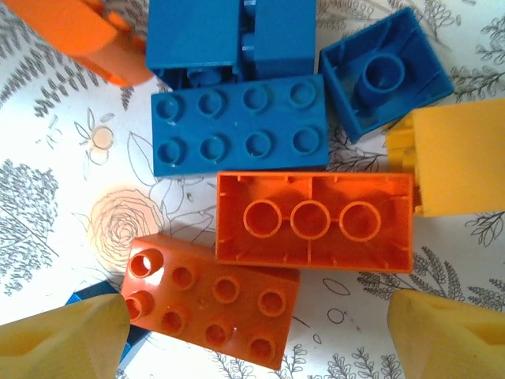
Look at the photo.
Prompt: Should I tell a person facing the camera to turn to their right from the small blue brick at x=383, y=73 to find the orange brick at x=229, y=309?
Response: yes

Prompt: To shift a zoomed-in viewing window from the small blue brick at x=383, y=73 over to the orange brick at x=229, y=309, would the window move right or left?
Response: left

